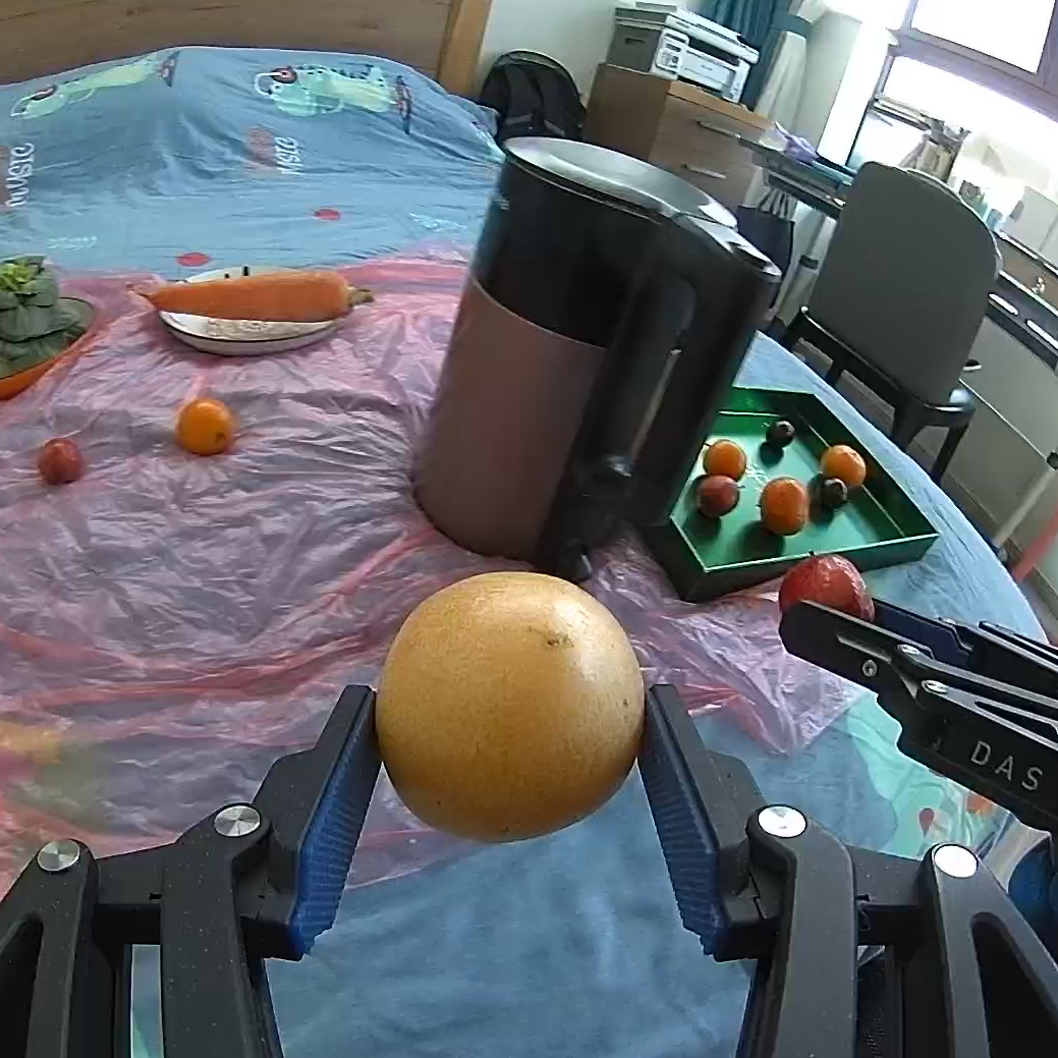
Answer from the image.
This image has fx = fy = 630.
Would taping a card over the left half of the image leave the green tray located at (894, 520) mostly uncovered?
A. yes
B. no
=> A. yes
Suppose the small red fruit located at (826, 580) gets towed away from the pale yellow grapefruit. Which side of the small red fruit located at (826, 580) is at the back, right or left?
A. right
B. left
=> B. left
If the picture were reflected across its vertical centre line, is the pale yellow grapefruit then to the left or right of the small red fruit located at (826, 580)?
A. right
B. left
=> A. right
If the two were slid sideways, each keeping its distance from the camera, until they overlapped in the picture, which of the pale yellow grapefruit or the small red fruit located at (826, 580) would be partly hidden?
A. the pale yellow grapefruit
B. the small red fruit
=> B. the small red fruit
